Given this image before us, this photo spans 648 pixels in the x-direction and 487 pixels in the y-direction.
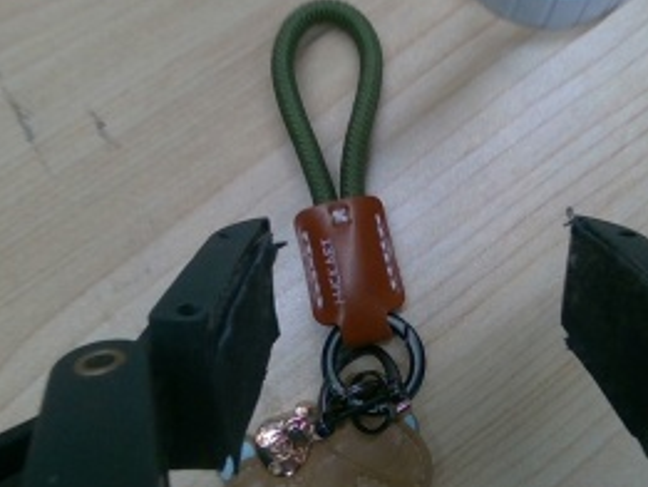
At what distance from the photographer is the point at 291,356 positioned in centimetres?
15.3

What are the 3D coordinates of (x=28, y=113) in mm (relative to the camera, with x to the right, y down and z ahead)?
(-93, -41, 175)

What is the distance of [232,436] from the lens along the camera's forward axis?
0.257ft

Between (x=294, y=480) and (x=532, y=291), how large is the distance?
0.08 m

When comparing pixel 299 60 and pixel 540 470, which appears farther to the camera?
pixel 299 60

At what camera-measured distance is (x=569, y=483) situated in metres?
0.14

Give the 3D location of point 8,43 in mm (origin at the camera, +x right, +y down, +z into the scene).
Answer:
(-102, -65, 180)

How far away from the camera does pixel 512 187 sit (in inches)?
5.99

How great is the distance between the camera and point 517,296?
0.483ft

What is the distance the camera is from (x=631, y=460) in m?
0.14

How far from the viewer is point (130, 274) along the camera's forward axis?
0.16m

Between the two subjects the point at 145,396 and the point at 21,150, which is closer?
the point at 145,396

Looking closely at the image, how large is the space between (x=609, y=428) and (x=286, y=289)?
0.311 ft

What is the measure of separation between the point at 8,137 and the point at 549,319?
17.2 cm

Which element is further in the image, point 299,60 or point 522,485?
point 299,60

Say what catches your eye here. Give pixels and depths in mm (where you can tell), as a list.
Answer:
- tan leather charm (333, 475): 142 mm
- keyring (346, 301)

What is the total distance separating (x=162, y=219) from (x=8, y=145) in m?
0.06

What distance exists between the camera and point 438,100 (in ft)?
0.52
